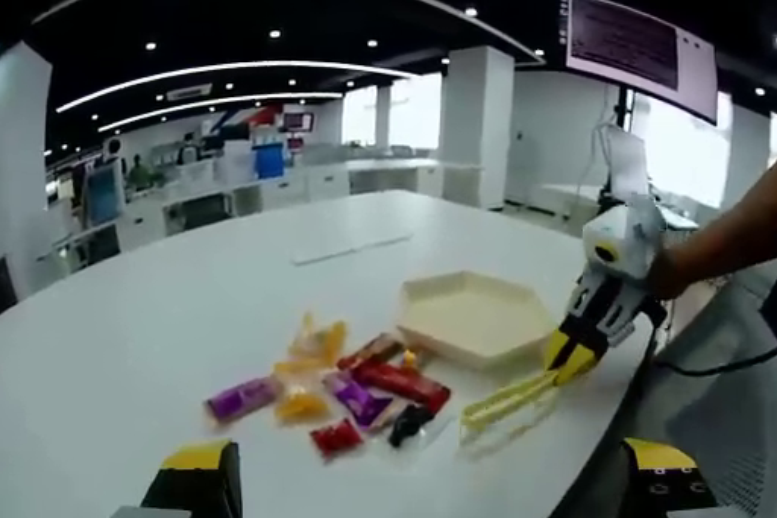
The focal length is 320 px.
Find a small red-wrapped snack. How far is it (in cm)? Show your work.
Position in the image: (404, 383)
Opposite edges: (360, 366), (447, 401)
Size in the image = √((447 − 360)² + (401 − 366)²) = 94 px
Real size ≈ 9.5 cm
Depth = focal length × real size / size in the image = 320 × 9.5 / 94 = 32.3 cm
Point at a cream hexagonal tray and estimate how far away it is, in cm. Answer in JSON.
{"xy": [478, 319], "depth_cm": 43.7}
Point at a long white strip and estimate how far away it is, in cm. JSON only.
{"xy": [316, 94], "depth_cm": 563.6}
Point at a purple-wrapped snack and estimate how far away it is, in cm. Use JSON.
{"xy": [252, 395], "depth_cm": 26.9}
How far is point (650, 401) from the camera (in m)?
0.29
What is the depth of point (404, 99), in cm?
529.4
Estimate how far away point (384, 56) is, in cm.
433.1
